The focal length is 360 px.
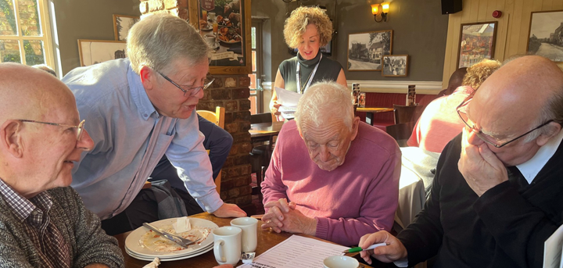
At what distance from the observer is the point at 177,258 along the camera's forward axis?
1105mm

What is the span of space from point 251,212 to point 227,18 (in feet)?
5.92

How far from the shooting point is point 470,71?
224cm

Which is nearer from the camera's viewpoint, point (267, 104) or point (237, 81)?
point (237, 81)

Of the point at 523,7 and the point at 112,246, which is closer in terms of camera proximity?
the point at 112,246

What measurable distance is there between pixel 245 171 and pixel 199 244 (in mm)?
2221

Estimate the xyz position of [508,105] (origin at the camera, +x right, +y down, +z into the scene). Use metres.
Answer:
(0.64, -0.08, 1.03)

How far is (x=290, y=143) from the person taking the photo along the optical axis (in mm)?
1692

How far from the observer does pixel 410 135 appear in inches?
111

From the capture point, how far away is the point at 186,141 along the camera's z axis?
1641 millimetres

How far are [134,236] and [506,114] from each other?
1.23 metres

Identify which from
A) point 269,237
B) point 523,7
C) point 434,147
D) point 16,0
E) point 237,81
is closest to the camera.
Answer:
point 269,237

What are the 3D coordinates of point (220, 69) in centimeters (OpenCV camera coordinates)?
(-51, -53, 302)

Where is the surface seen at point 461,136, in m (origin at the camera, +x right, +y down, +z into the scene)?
(0.68, 0.01, 1.36)

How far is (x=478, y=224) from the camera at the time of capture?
1.22 meters

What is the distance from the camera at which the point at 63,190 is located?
110cm

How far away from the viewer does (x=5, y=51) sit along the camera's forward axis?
445 centimetres

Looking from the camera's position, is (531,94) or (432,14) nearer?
(531,94)

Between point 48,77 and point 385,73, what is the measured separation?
301 inches

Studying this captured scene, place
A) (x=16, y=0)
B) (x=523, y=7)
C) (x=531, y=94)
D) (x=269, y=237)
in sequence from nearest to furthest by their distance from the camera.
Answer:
(x=531, y=94) → (x=269, y=237) → (x=16, y=0) → (x=523, y=7)

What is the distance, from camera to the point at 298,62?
3.42 meters

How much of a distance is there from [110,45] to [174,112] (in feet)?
13.9

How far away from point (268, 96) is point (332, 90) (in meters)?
6.63
